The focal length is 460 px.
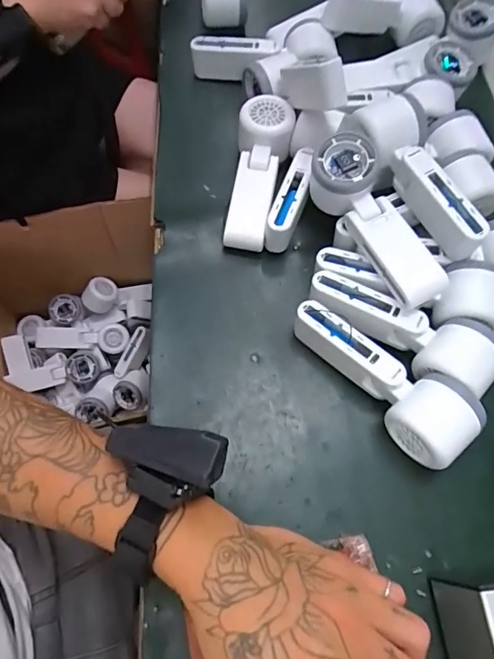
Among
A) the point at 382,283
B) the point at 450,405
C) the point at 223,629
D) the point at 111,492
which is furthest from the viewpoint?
the point at 382,283

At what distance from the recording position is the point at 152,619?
0.33 meters

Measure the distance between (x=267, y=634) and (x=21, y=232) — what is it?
664 mm

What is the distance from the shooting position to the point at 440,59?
496mm

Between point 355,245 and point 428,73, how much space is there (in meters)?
0.22

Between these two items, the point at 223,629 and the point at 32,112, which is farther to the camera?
the point at 32,112

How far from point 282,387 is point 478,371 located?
0.525ft

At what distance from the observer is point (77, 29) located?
1.679 ft

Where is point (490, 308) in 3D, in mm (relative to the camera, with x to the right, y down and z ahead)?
(202, -17, 378)

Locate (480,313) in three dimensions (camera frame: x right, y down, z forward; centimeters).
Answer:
(19.3, -1.3, 37.9)

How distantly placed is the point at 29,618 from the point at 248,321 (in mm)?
339

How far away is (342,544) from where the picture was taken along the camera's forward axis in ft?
1.03

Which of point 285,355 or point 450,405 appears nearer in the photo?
point 450,405

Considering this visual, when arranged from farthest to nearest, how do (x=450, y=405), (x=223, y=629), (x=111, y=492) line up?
(x=450, y=405), (x=111, y=492), (x=223, y=629)

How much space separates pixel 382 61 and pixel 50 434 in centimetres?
50.8

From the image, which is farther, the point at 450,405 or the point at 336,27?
the point at 336,27

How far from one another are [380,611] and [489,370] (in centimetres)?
20.6

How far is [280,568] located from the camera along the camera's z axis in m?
0.27

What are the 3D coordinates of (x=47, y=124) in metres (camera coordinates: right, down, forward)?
(-0.251, -0.259, 0.578)

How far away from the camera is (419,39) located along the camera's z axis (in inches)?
21.42

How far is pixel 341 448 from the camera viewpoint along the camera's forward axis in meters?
0.38

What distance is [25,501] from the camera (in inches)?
11.66

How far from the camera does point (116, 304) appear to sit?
2.917 ft
